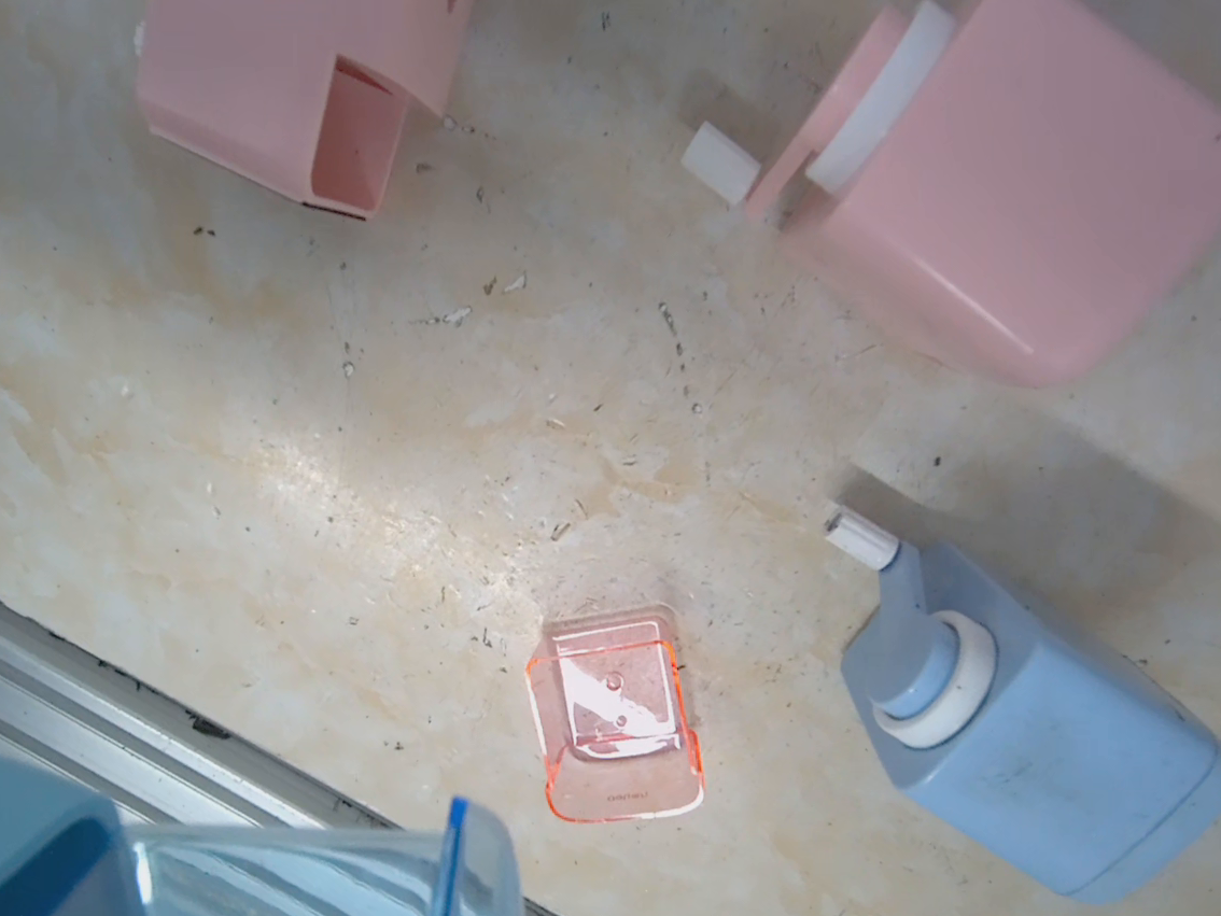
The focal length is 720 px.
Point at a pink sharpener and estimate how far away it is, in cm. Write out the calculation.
Pixel: (1024, 171)
Edges: (846, 60), (1157, 300)
Span in pixels = sqrt((1157 - 846)^2 + (300 - 60)^2) = 393 px
True span: about 7.6 cm
Distance from the camera = focal length * true span / span in pixels = 720 * 7.6 / 393 = 13.9 cm
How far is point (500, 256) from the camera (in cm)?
23.1
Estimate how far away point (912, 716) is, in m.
0.190
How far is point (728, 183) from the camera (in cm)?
19.6
